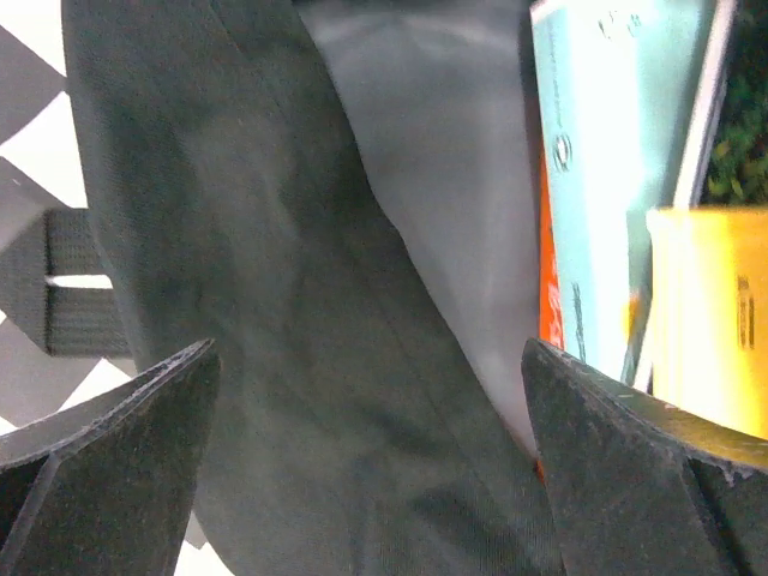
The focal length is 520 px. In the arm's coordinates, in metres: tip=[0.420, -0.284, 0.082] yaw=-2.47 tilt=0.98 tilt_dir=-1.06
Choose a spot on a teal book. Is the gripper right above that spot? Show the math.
Teal book: pixel (606, 156)
Spot straight below the gripper: (339, 347)
Error right in the image ≈ 0.076 m
Error up in the image ≈ 0.061 m
Image right, in the arm's axes = (cos(yaw), sin(yaw)) = (cos(-2.47), sin(-2.47)) = (-0.783, -0.622)
Image up, in the arm's axes = (-sin(yaw), cos(yaw)) = (0.622, -0.783)
Move = error right * image right + error up * image up = 0.076 * (-0.783, -0.622) + 0.061 * (0.622, -0.783) = (-0.022, -0.095) m
Goal = tip + move = (0.420, -0.284) + (-0.022, -0.095) = (0.398, -0.379) m
Distance to move = sqrt((-0.022)^2 + (-0.095)^2) = 0.098 m
Lined up (within 0.02 m)? 0.098 >= 0.02, so no
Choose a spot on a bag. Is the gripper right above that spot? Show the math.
Bag: pixel (318, 360)
Spot straight below the gripper: (339, 347)
Error right in the image ≈ -0.008 m
Error up in the image ≈ -0.005 m
Image right, in the arm's axes = (cos(yaw), sin(yaw)) = (cos(-2.47), sin(-2.47)) = (-0.783, -0.622)
Image up, in the arm's axes = (-sin(yaw), cos(yaw)) = (0.622, -0.783)
Move = error right * image right + error up * image up = -0.008 * (-0.783, -0.622) + (-0.005) * (0.622, -0.783) = (0.003, 0.009) m
Goal = tip + move = (0.420, -0.284) + (0.003, 0.009) = (0.423, -0.275) m
Distance to move = sqrt(0.003^2 + 0.009^2) = 0.009 m
Lined up (within 0.02 m)? 0.009 < 0.02, so yes
